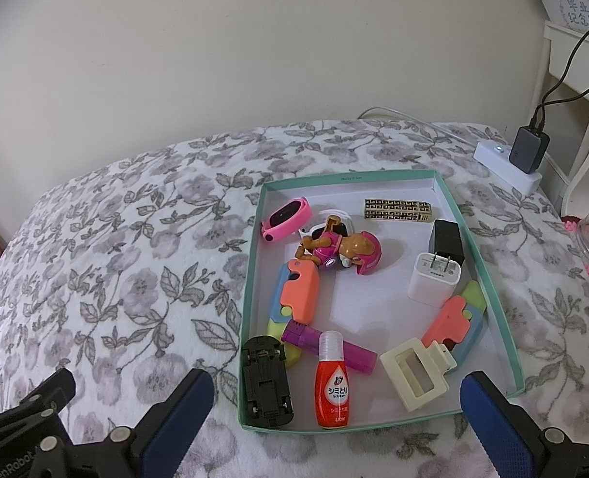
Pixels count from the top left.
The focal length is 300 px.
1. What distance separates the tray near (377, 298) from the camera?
27 centimetres
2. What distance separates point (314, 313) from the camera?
26 centimetres
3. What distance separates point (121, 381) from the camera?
26 centimetres
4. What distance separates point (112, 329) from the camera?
31 centimetres
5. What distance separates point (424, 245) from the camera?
31 centimetres
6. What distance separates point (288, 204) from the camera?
35 centimetres
